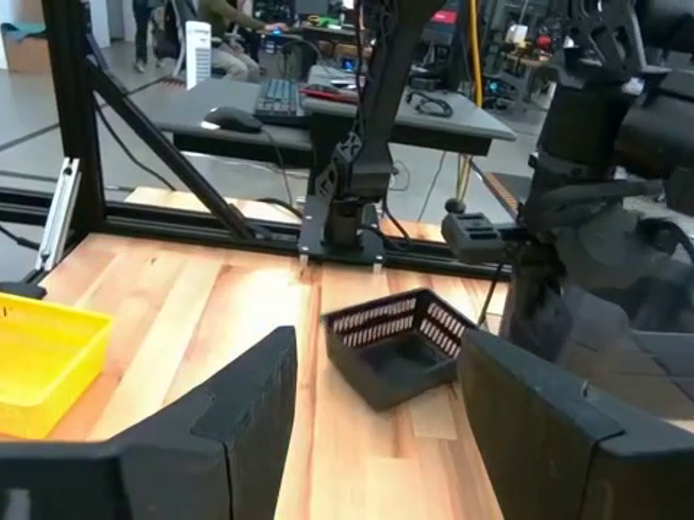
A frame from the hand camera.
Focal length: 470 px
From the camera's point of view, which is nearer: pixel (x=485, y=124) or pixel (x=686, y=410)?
Pixel (x=686, y=410)
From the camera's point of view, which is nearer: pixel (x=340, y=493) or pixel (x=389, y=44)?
Pixel (x=340, y=493)
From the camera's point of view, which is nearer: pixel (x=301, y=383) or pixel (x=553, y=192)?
Pixel (x=553, y=192)
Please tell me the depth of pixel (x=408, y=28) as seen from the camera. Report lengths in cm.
50.1 centimetres
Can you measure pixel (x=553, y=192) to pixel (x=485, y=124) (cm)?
72.1 centimetres
